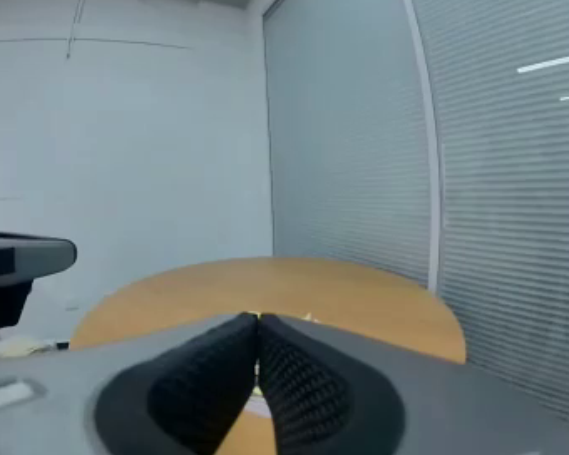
farthest of the table at (358, 298) and point (198, 104)	point (198, 104)
point (79, 221) or point (404, 29) farther away	point (79, 221)
range point (347, 86) to the table at (358, 298) (metres)	0.920
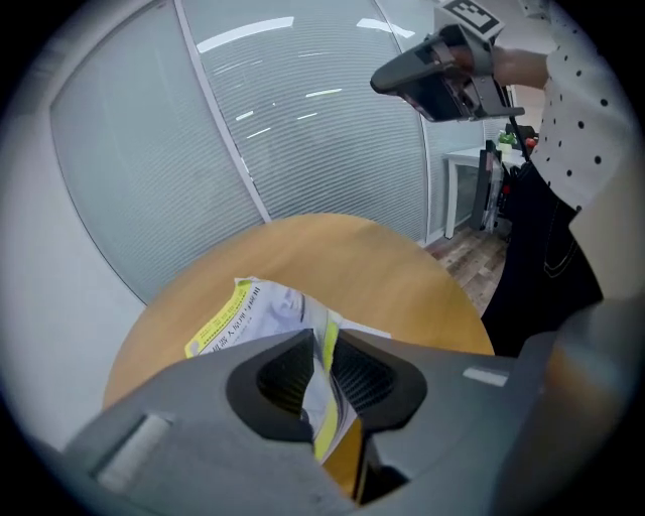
farthest of point (236, 221) and the cover at (252, 312)	point (236, 221)
point (407, 285) or point (183, 248) farther away	point (183, 248)
range point (407, 285) to the cover at (252, 312) (metres)	0.230
